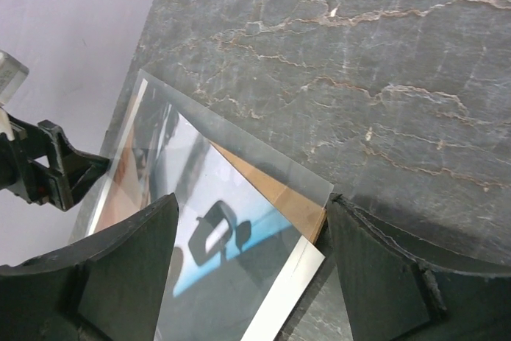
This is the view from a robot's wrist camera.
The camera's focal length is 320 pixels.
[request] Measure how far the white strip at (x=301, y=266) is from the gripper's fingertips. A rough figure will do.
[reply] About 5 centimetres straight-line.
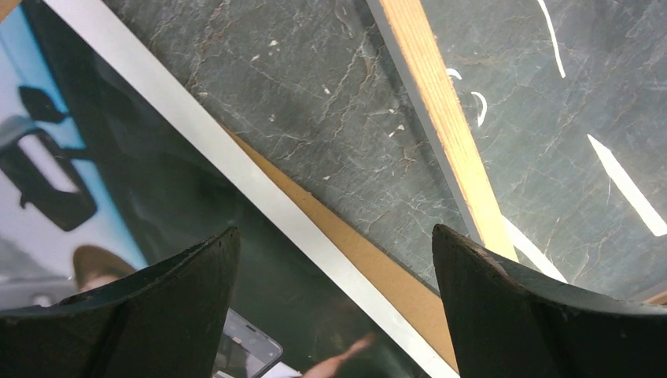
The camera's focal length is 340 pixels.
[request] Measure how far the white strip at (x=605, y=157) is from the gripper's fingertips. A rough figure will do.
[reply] About 17 centimetres straight-line.
